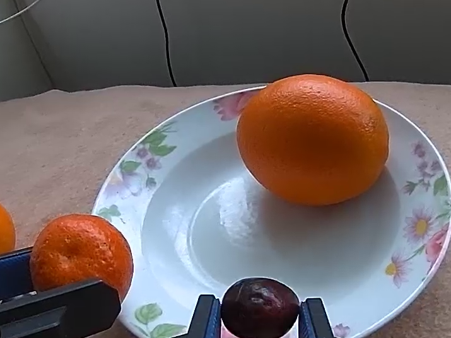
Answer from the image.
Is the dark plum-like fruit at pixel (258, 308) at a smaller or larger distance from the camera than the flowered plate at pixel (198, 223)? Say closer or farther.
=> closer
What displacement of the flowered plate at pixel (198, 223), in camera-frame left/right, up/down and forward/back, would make it coincide with the large orange at pixel (310, 135)?
=> 5.5 centimeters to the right, 4.0 centimeters up and 4.4 centimeters back
Is the width of the large orange at pixel (310, 135) over 4 centimeters?
=> yes
Is the large orange at pixel (310, 135) down or up from the dark plum-like fruit at pixel (258, 308), going by the image?
=> up
